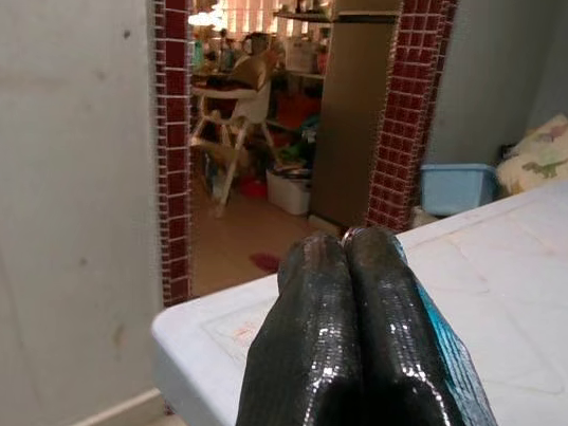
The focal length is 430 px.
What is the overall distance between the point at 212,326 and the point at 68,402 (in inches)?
32.65

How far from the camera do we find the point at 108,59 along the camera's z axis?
0.80m

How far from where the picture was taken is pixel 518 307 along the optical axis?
0.35 meters

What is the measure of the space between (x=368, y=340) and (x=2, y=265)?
895 millimetres

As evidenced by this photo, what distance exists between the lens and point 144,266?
95.0 centimetres

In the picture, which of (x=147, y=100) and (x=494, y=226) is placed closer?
(x=494, y=226)

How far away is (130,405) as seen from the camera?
1019mm

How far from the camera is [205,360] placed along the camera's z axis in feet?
0.86

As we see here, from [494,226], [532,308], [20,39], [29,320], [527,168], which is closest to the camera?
[532,308]

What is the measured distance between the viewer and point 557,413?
0.797 ft

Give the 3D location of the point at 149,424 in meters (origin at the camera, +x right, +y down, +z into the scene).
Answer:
(-0.335, 0.528, 1.064)

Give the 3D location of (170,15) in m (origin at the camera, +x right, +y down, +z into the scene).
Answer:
(-0.214, -0.375, 0.825)

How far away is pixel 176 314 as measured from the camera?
0.986ft

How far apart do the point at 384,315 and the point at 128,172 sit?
882 millimetres

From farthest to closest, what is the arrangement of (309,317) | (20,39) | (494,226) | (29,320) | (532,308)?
(29,320) > (20,39) > (494,226) > (532,308) > (309,317)

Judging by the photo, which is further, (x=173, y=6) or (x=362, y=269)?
(x=173, y=6)

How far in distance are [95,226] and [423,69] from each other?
43.08 inches

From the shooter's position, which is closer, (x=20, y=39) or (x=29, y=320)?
(x=20, y=39)

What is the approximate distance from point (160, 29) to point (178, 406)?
2.490 ft

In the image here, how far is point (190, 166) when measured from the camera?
0.94m

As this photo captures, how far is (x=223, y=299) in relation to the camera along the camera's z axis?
0.32 m

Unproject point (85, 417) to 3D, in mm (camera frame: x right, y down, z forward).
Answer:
(-447, 460, 965)

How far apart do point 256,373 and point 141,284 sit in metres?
0.96
